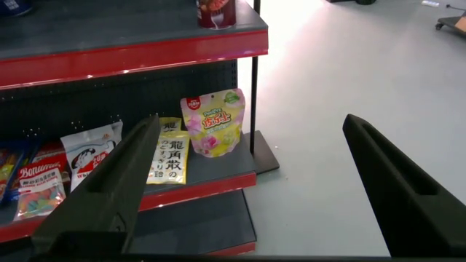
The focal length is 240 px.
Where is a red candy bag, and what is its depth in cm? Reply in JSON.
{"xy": [41, 189], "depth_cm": 63.9}
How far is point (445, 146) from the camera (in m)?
1.510
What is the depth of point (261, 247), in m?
1.046
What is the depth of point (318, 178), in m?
1.294
